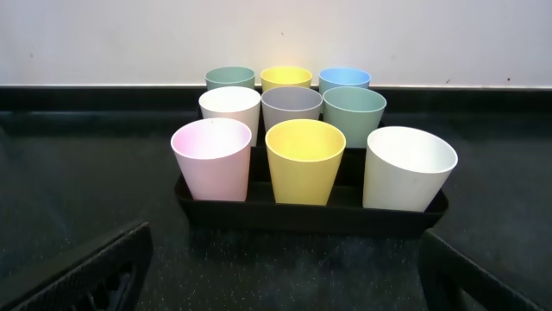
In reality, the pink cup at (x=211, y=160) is 7.0 cm wide.
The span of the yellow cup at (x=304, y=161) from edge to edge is 6.6 cm.
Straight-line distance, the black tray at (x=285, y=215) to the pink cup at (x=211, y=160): 8.8 cm.
